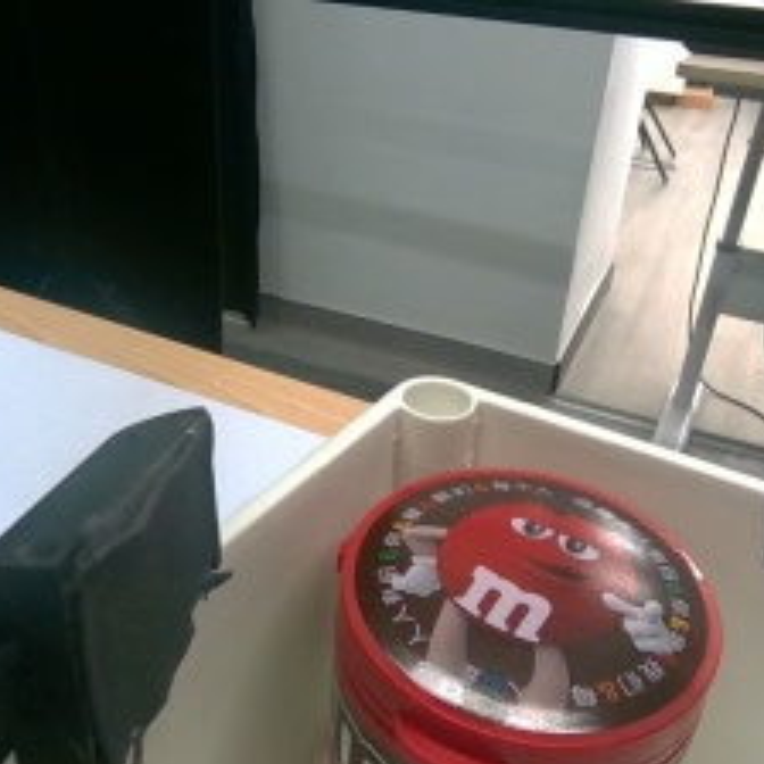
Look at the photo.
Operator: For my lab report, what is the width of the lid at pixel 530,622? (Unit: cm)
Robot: Measured across, the lid at pixel 530,622 comes to 6.1 centimetres.
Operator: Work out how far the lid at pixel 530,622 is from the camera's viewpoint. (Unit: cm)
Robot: Looking through the camera, the lid at pixel 530,622 is about 11.5 centimetres away.
